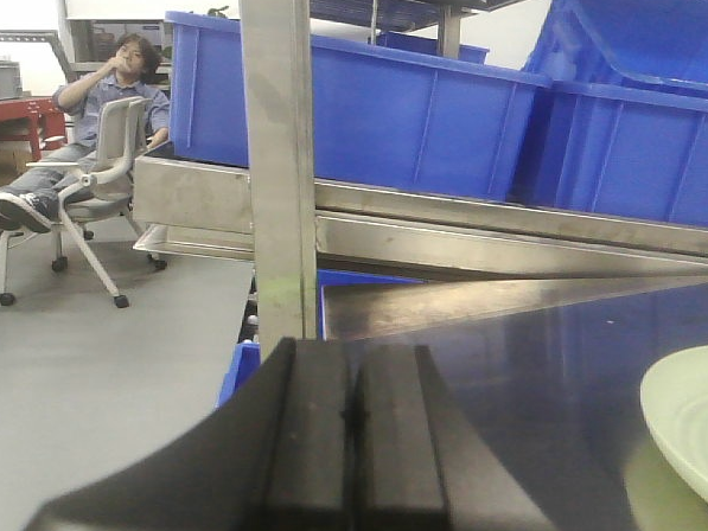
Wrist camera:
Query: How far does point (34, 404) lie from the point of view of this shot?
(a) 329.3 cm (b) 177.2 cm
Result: (b) 177.2 cm
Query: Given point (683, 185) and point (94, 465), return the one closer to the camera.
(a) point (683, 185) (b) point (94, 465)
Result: (a) point (683, 185)
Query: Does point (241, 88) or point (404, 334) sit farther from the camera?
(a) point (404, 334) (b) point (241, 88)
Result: (b) point (241, 88)
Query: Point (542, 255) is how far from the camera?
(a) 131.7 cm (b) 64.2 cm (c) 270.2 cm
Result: (b) 64.2 cm
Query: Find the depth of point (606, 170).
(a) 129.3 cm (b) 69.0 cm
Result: (b) 69.0 cm
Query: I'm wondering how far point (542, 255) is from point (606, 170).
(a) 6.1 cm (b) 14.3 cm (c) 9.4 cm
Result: (b) 14.3 cm
